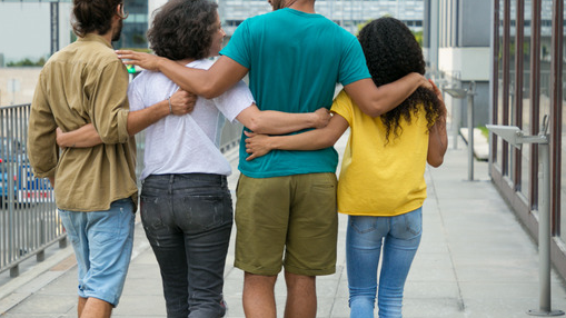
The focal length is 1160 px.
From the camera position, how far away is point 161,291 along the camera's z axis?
7.95m

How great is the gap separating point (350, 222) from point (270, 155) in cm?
49

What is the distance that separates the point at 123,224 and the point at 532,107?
23.5ft

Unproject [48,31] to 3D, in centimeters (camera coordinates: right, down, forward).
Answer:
(-1344, -729, 6624)

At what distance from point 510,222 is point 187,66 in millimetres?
7489

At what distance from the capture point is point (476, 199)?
1380cm

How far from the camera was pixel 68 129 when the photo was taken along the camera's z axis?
4868 millimetres

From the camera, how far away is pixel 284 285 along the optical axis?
26.5ft

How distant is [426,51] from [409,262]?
57603 mm

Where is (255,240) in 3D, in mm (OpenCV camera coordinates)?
(-114, 336, 4753)

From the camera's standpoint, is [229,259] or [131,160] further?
[229,259]

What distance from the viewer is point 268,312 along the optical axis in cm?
484

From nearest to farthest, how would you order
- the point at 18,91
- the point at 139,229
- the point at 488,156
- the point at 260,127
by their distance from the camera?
the point at 260,127 → the point at 139,229 → the point at 488,156 → the point at 18,91

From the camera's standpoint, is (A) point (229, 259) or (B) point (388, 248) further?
(A) point (229, 259)

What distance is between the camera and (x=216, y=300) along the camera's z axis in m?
4.80

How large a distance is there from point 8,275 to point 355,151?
4.79 metres

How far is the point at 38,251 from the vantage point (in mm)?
9211

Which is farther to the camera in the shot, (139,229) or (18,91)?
(18,91)

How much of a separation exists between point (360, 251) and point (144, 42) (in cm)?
7602

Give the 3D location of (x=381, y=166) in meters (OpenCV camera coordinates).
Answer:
(0.41, 0.03, 4.81)

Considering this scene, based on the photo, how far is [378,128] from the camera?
483cm

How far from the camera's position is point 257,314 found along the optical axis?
4.82 meters

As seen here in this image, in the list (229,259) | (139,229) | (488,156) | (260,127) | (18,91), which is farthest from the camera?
(18,91)
